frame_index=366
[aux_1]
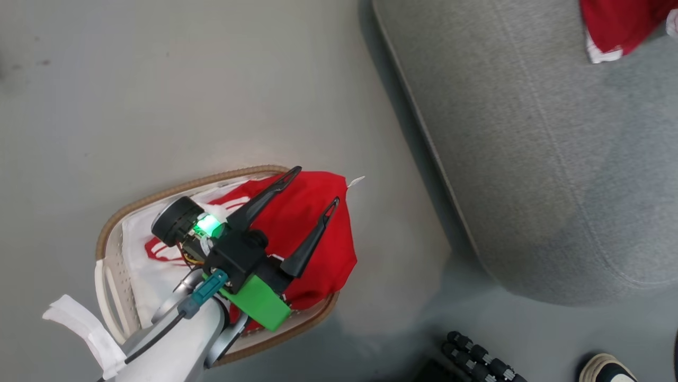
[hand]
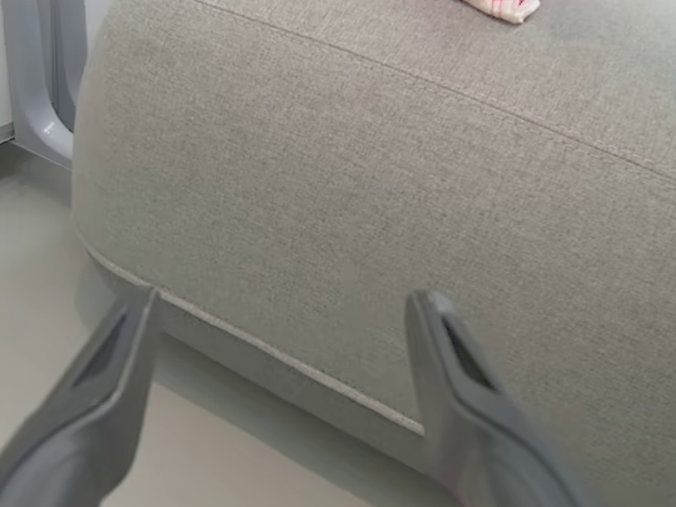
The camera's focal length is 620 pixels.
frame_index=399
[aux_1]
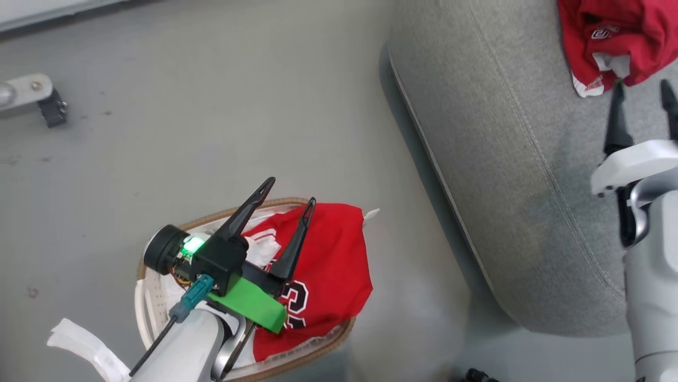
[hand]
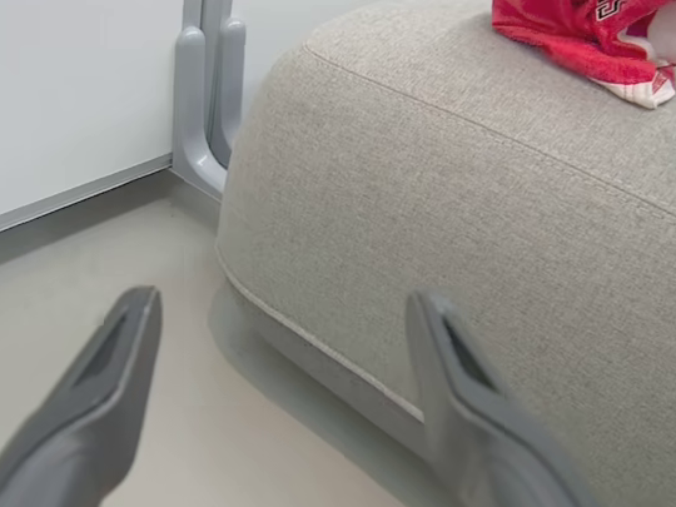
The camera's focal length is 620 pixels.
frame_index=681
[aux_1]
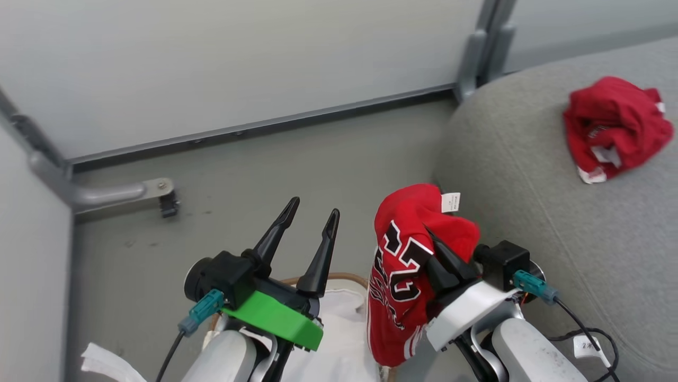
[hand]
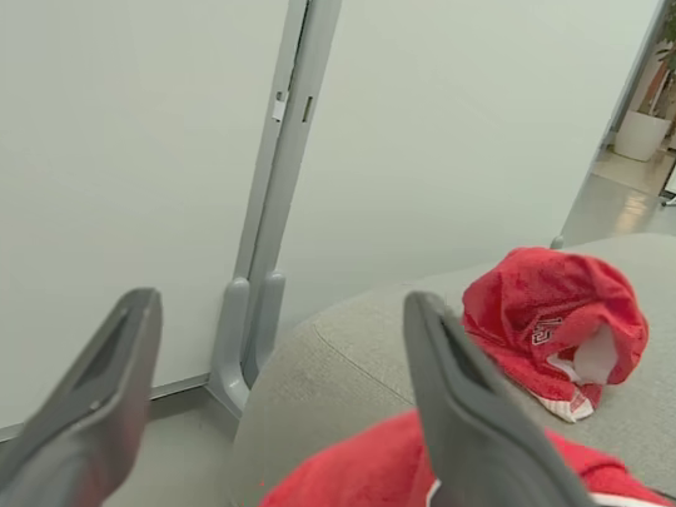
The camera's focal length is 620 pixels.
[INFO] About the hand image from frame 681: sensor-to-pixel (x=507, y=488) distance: 7.4 cm
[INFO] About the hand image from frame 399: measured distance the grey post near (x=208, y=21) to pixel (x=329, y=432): 48.4 cm
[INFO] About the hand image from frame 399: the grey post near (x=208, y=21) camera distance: 71.3 cm
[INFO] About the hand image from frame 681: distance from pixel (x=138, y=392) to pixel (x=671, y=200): 442.2 cm
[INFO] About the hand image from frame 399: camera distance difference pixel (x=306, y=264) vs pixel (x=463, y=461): 39.4 cm
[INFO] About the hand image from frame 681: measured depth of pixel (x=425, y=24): 90.2 cm
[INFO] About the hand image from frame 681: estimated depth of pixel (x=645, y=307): 75.9 cm
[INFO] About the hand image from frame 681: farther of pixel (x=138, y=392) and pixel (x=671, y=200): pixel (x=671, y=200)
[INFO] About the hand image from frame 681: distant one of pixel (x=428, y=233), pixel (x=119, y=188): pixel (x=428, y=233)
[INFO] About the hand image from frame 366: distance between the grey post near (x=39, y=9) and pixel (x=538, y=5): 49.3 cm
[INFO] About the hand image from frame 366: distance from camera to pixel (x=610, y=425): 36.5 cm
